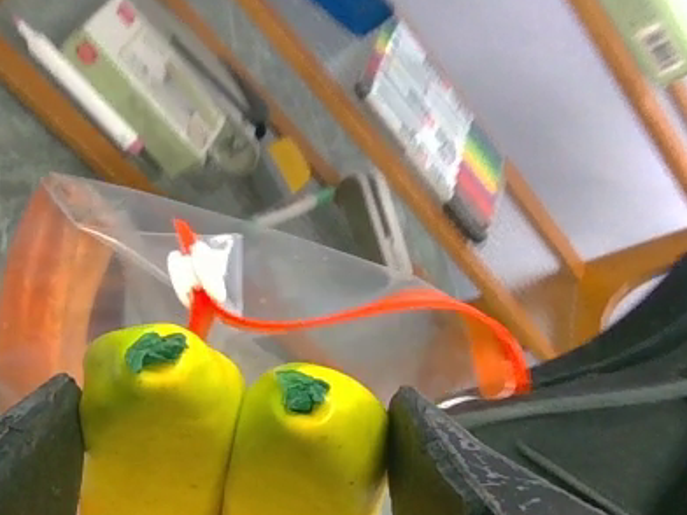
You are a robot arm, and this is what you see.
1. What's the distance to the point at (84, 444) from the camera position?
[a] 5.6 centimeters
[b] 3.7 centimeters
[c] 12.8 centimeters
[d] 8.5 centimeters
[c]
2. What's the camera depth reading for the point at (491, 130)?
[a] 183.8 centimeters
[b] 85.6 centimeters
[b]
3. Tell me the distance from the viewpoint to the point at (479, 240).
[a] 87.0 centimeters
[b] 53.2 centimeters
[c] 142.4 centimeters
[b]
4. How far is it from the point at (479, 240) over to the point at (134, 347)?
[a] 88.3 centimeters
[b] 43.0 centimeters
[b]
